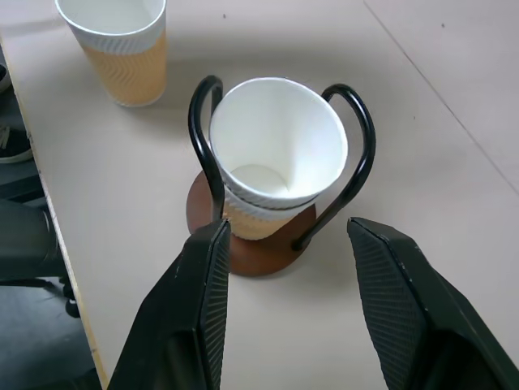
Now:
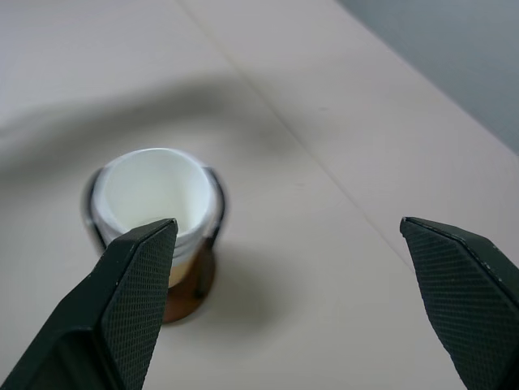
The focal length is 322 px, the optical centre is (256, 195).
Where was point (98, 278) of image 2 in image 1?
on the gripper
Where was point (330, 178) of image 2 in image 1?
[445, 115]
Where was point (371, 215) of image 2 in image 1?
[495, 167]
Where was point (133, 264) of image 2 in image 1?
on the gripper
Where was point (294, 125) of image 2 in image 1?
[403, 45]
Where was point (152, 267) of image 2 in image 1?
on the gripper
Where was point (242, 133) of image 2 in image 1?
[339, 51]
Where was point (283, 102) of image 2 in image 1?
[390, 15]
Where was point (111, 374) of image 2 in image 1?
on the gripper
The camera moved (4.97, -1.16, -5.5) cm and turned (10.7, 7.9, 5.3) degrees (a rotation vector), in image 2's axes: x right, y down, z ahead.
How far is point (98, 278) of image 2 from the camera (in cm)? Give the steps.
Match in image 1: it moves with the camera, so can't triangulate
Depth by eye ≈ 6.6 cm
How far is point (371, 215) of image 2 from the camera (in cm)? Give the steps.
Match in image 1: (495, 167)
Lens distortion: small
With the camera's turn undone = (495, 167) rotated by (-10.7, -7.9, -5.3) degrees = (431, 209)
Parallax in x = 431 - 371 = 60 px
Pixels from centre = 431 - 256 = 175 px
Depth = (focal length × move right - pixels from centre × move ahead) / parallax = (322 × 4.97 - 175 × (-5.5)) / 60 = (1600.34 - (-962.5)) / 60 = 2562.84 / 60 = 42.7 cm
